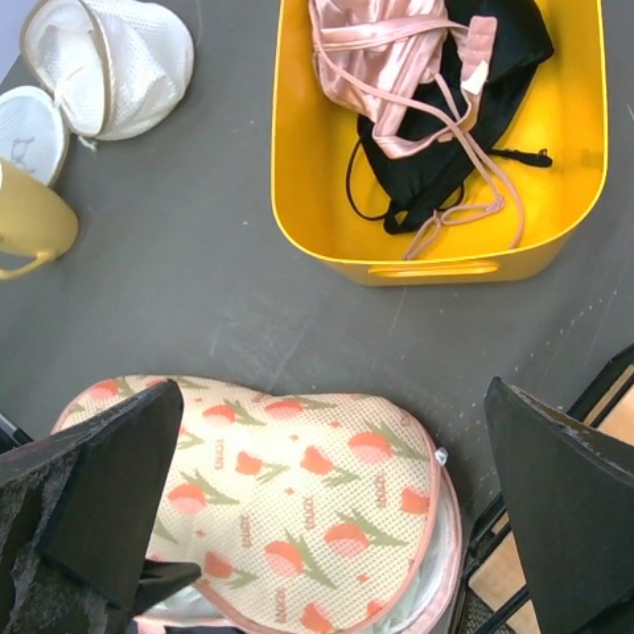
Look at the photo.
In this image, the closer of the pink strappy garment at (x=377, y=46) and the laundry bag at (x=312, y=505) to the gripper's fingertips is the laundry bag.
For it to be horizontally centred in the picture, the black garment at (x=418, y=184) would have to travel to the left.
Toward the pink strappy garment at (x=377, y=46), the black garment at (x=418, y=184) must move in the image in this vertical direction: up.
